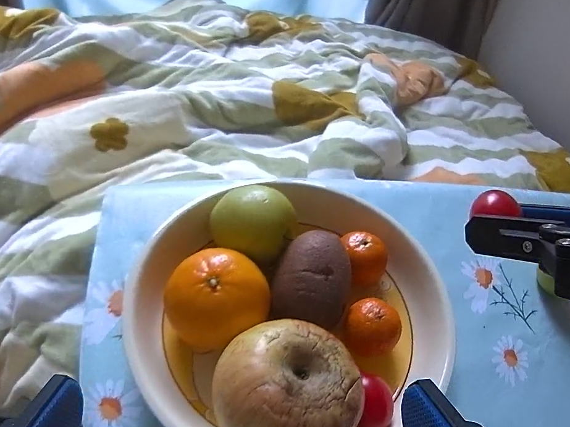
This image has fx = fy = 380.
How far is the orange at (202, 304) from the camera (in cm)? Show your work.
Real size ≈ 5.7 cm
Opposite edges: (171, 325), (258, 267)
Apparent size = √((258 − 171)² + (325 − 267)²) = 105 px
Depth = focal length × real size ÷ apparent size = 380 × 5.7 ÷ 105 = 20.6 cm
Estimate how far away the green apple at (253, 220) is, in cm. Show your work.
Real size ≈ 5.0 cm
Opposite edges: (216, 204), (290, 236)
Apparent size = √((290 − 216)² + (236 − 204)²) = 81 px
Depth = focal length × real size ÷ apparent size = 380 × 5.0 ÷ 81 = 23.5 cm
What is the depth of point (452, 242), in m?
0.294
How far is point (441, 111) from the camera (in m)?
0.768
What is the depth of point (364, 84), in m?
0.685
